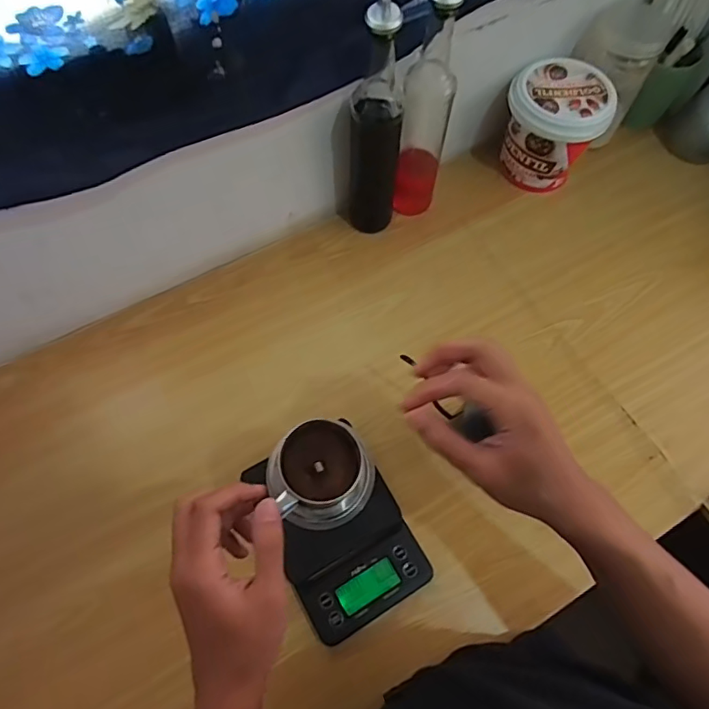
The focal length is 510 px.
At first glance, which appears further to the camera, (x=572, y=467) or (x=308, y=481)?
(x=308, y=481)

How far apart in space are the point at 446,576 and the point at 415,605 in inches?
1.70

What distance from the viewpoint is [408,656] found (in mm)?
497

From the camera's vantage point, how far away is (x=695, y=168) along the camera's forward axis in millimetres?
741

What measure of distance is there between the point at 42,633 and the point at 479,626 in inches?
17.17

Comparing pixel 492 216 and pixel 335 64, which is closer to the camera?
pixel 335 64

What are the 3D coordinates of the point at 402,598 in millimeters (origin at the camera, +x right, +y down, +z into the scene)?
(48, 246, 519)

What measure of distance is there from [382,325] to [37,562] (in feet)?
1.516

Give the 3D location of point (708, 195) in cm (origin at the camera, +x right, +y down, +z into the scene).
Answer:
(49.3, -22.1, 71.6)

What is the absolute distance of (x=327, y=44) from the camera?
500 millimetres

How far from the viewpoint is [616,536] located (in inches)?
13.65

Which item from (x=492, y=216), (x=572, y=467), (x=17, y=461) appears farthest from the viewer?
(x=492, y=216)

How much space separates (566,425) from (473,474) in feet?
1.061

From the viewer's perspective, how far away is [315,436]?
0.423 meters

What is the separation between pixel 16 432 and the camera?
583mm

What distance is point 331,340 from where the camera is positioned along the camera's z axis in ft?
2.119

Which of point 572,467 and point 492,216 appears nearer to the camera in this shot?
point 572,467

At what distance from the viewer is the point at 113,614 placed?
1.745 feet

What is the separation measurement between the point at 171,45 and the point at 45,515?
48.6 centimetres

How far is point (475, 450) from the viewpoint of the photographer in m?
0.349

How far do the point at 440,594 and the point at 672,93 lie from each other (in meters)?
0.757

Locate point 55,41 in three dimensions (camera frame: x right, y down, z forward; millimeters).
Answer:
(-222, -233, 382)

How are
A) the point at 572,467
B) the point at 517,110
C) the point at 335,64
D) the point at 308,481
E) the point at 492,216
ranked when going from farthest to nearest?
the point at 492,216 > the point at 517,110 > the point at 335,64 > the point at 308,481 > the point at 572,467
